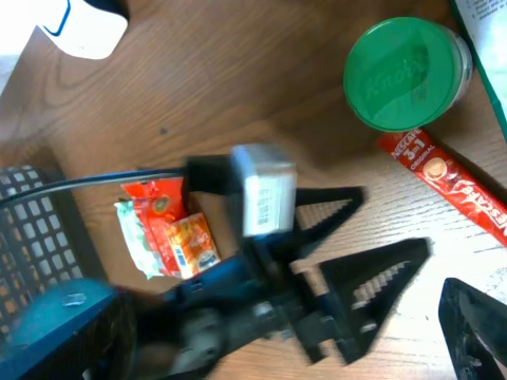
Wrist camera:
fingertip-to-red packet near (x=423, y=157) lateral offset: right by 0.118 metres
end effector tip to the green-lidded jar near (x=409, y=69) distance: 0.163 metres
forward distance from the fingertips along the gripper's axis to the red packet near (x=423, y=157): 0.195 metres
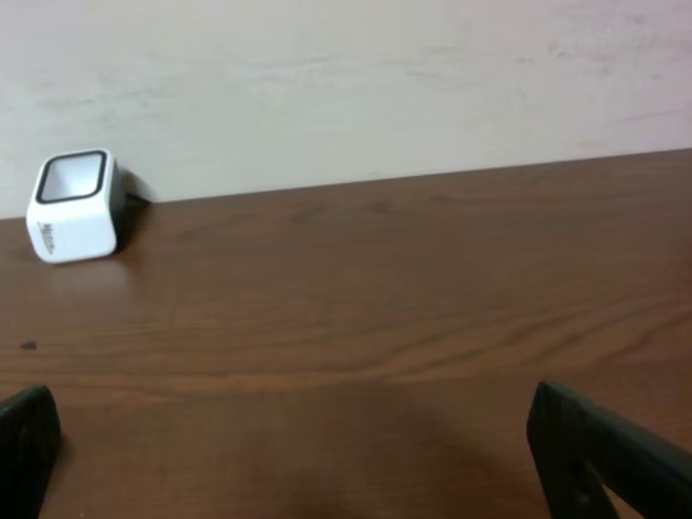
fingertip-to-white barcode scanner near (x=75, y=214) lateral offset: left by 0.220 metres
forward distance from the fingertips along the gripper's axis to the white barcode scanner near (x=75, y=214): 0.382 metres
